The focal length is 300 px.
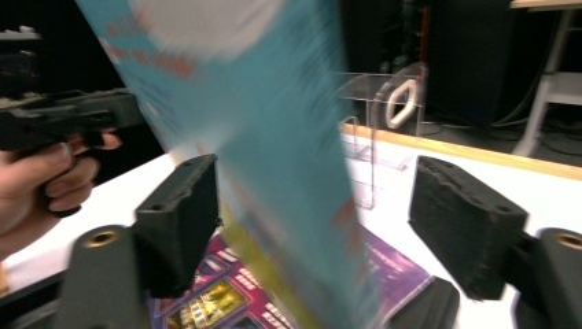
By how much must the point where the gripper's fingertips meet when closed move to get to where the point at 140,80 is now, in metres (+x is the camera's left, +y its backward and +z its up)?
(0.105, -0.079, 0.061)

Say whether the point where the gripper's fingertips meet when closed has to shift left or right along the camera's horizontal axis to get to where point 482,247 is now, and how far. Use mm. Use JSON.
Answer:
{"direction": "right", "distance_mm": 41}

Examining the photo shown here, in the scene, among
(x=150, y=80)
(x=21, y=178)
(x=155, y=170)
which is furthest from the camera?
(x=155, y=170)

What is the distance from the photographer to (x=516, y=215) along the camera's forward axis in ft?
0.234

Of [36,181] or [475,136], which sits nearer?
[36,181]

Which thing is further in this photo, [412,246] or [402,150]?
[402,150]

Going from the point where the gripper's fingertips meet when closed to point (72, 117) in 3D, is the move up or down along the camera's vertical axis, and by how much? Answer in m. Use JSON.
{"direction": "up", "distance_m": 0.042}

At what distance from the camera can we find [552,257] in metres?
0.064

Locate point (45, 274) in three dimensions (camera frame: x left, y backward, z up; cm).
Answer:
(29.3, -35.5, -13.3)

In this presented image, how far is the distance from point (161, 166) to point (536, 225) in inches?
21.98

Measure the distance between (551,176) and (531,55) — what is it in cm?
147.3

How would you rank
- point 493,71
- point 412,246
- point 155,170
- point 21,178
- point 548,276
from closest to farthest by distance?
point 548,276
point 21,178
point 412,246
point 155,170
point 493,71

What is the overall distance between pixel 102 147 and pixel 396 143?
41.2 centimetres

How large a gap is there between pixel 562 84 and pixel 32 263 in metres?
1.987

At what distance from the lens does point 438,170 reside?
94mm

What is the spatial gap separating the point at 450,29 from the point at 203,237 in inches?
79.84

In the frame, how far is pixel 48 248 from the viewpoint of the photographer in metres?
0.397

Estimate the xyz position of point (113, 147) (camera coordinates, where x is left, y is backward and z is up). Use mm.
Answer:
(177, -297, 17)

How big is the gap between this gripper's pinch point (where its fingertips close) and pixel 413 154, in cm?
39.2

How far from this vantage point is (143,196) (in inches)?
18.69

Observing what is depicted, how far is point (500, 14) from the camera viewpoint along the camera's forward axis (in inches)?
51.69

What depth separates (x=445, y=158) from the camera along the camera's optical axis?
17.34 inches

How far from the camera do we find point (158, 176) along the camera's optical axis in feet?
1.726

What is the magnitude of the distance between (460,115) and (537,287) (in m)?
1.946

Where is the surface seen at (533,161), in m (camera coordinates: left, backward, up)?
(-0.348, -0.424, 0.004)

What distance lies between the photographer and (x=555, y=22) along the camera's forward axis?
1368 millimetres

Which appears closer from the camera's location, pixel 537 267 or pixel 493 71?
pixel 537 267
